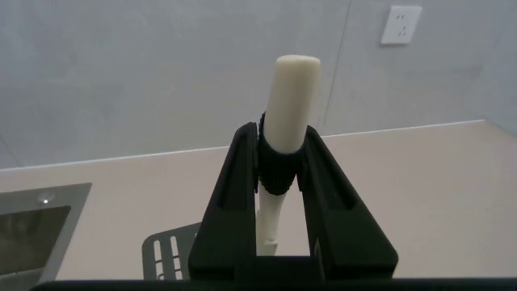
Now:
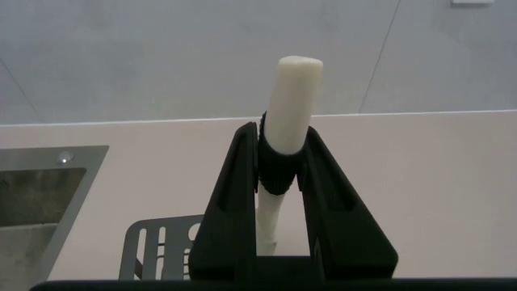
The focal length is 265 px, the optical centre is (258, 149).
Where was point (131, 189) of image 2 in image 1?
[119, 221]
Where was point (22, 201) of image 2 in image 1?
out of view
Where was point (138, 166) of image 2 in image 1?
[123, 200]
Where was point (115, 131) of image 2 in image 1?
[96, 170]
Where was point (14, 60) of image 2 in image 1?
out of view
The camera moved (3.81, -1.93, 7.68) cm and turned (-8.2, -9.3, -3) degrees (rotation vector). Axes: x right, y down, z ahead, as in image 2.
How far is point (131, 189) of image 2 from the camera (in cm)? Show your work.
Same point in image 1: (119, 221)
Lens distortion: small
With the camera's turn undone = (119, 221) rotated by (8.2, 9.3, 3) degrees = (170, 173)
Shift in x = 170 - 131 = 39 px
Pixels from centre = 170 - 258 = -88 px
Depth = (focal length · move right - pixels from centre · move ahead) / shift = (265 · 3.81 - (-88) · 7.68) / 39 = (1009.65 - (-675.84)) / 39 = 1685.49 / 39 = 43.2 cm
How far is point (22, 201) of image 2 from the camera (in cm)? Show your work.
Same point in image 1: out of view, so can't triangulate
Estimated depth ≈ 42.2 cm
